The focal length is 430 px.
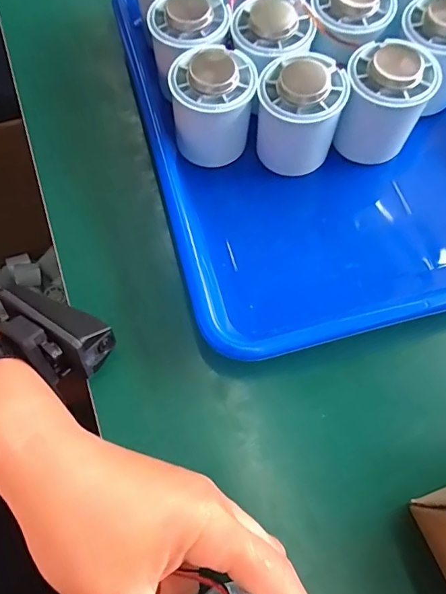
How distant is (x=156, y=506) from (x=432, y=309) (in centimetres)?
18.5

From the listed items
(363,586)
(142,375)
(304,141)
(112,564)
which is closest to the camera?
(112,564)

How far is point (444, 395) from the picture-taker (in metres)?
0.27

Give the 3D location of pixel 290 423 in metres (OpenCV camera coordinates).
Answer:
(0.040, 0.077, 0.257)

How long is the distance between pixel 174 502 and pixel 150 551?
0.02 metres

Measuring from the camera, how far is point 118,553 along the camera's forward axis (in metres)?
0.16

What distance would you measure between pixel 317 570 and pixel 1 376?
19.4 cm

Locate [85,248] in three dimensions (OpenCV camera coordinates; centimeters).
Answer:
(-10.8, -3.6, 33.6)

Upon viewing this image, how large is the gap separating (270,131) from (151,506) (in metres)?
0.24

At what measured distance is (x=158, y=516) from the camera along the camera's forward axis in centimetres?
16.9

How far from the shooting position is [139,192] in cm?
32.5

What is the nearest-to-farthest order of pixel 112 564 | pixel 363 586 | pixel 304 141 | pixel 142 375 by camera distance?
pixel 112 564, pixel 363 586, pixel 142 375, pixel 304 141

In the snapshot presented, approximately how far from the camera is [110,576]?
0.16 metres

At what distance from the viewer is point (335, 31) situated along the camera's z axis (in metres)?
0.30

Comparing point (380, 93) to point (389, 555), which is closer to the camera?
point (389, 555)

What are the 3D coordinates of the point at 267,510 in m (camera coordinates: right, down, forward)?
(0.024, 0.121, 0.234)

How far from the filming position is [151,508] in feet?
0.56

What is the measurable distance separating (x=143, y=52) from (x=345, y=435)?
1.049 ft

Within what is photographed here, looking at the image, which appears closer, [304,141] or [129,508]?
[129,508]

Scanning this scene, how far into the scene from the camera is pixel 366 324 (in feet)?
0.82

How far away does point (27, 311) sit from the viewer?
0.24 m

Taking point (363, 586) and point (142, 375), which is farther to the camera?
point (142, 375)

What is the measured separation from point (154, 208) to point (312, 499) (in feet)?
0.72
